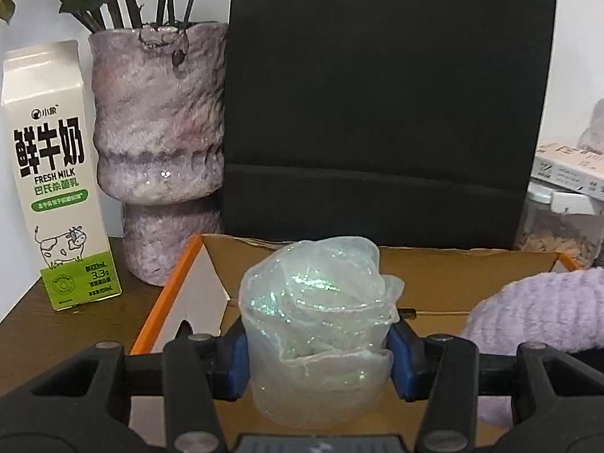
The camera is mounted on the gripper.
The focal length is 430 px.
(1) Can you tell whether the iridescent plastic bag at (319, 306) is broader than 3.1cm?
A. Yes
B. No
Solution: A. Yes
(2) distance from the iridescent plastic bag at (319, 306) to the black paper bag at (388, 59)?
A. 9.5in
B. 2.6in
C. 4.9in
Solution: A. 9.5in
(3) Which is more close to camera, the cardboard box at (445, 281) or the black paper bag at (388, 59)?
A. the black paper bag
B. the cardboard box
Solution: A. the black paper bag
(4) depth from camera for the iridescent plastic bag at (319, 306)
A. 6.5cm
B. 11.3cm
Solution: B. 11.3cm
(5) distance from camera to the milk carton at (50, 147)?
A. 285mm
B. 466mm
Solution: A. 285mm
